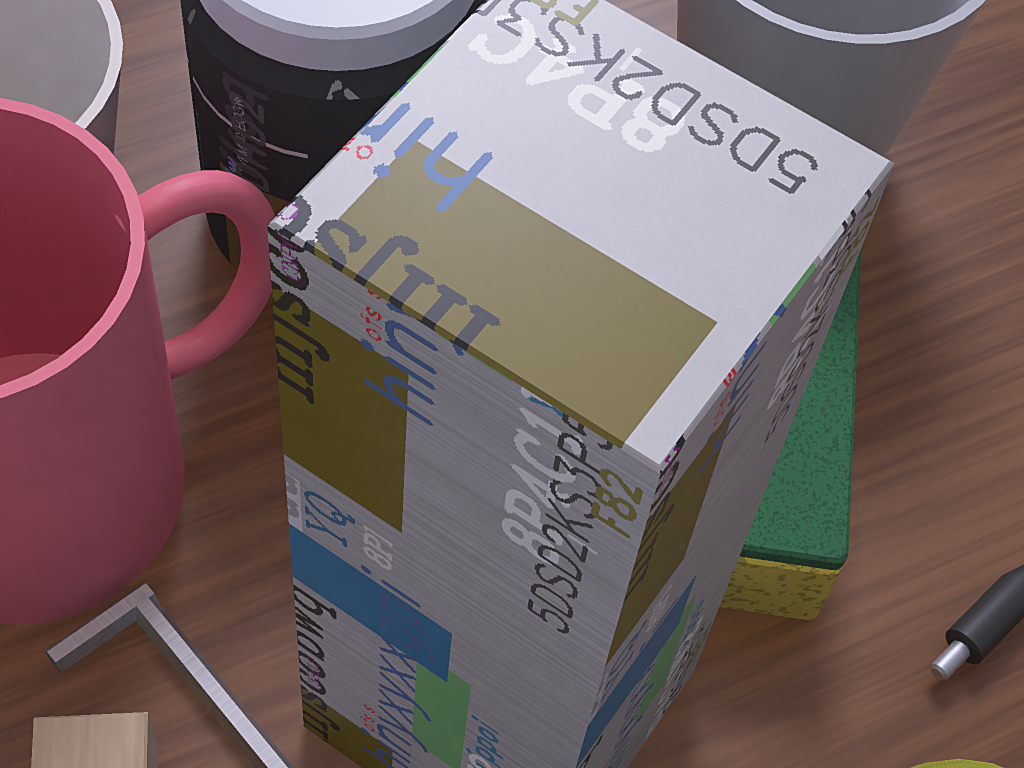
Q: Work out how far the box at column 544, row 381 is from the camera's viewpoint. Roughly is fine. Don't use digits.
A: twenty-eight centimetres
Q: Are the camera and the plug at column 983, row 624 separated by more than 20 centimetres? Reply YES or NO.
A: YES
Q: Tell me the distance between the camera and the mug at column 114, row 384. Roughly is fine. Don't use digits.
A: forty-two centimetres
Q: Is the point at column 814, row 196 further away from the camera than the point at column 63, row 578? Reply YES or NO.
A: NO
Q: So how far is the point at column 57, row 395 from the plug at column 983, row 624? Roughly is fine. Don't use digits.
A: twenty-four centimetres
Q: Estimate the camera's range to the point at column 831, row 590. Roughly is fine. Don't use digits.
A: fifty centimetres
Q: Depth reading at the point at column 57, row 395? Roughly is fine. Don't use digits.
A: forty centimetres
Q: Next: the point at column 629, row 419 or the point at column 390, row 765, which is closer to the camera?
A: the point at column 629, row 419
